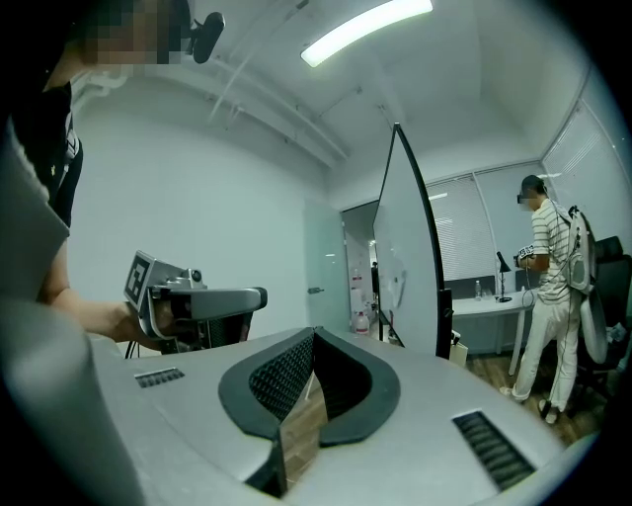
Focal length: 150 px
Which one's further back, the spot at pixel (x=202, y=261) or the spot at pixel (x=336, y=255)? the spot at pixel (x=336, y=255)
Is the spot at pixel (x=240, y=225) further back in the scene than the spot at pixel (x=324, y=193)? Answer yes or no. no
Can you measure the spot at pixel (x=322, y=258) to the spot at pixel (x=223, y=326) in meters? 2.04 m
